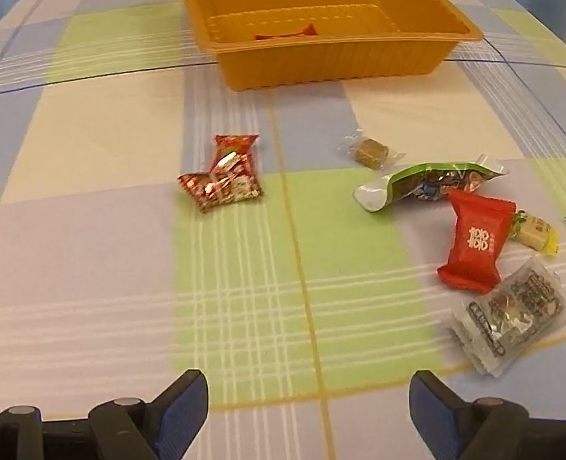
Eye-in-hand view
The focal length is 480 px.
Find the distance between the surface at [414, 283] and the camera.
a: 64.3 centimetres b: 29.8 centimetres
b: 29.8 centimetres

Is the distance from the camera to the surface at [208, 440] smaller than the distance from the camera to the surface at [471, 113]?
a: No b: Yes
b: Yes

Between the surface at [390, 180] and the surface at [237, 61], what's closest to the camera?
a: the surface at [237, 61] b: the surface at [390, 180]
b: the surface at [390, 180]

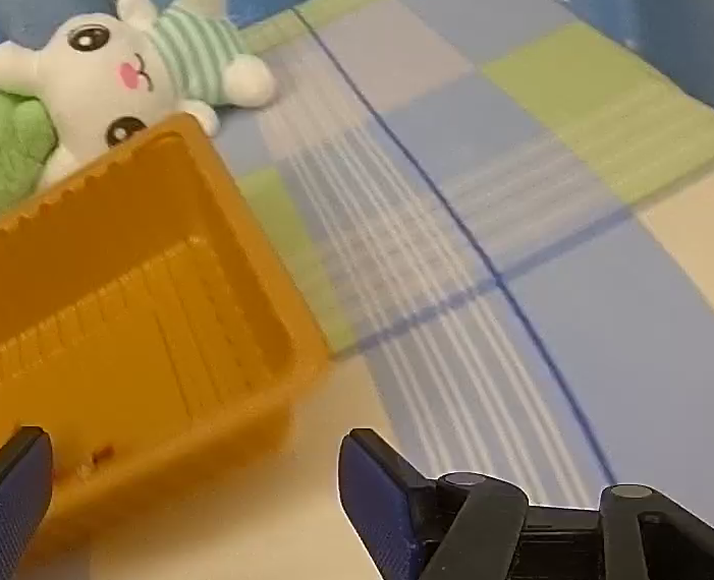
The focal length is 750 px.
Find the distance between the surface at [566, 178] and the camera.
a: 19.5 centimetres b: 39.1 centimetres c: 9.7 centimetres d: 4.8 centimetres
b: 39.1 centimetres

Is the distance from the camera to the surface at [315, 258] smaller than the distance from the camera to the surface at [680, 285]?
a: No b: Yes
a: No

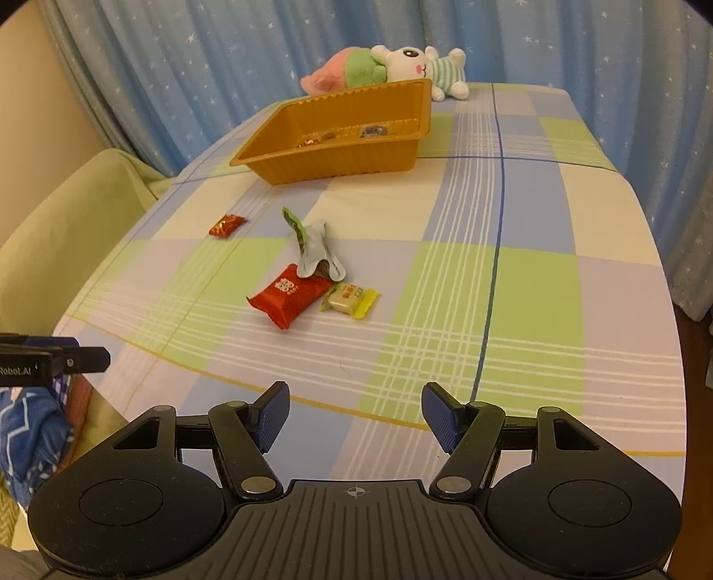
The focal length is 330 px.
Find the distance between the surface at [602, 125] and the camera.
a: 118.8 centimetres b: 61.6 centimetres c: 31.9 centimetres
b: 61.6 centimetres

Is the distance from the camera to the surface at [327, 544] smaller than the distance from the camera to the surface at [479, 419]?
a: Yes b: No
a: Yes

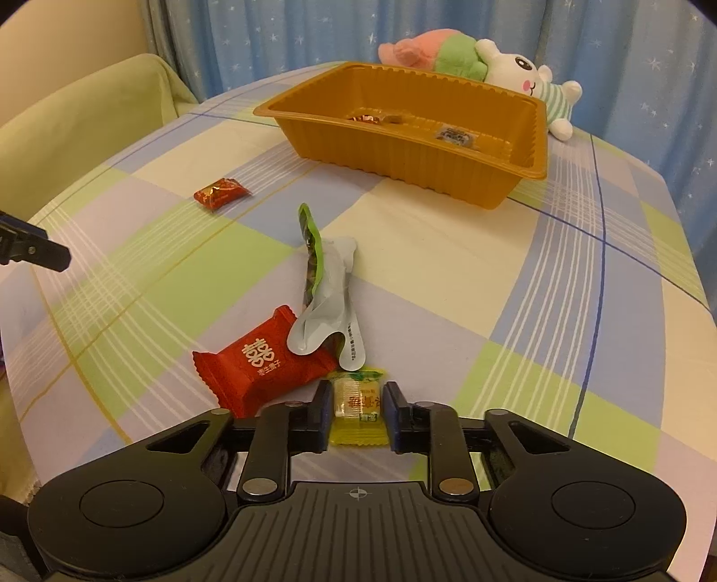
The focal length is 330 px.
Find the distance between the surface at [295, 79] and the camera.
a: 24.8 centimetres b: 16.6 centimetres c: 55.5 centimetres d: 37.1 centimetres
c: 55.5 centimetres

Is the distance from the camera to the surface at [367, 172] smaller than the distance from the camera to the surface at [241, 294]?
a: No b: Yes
a: No

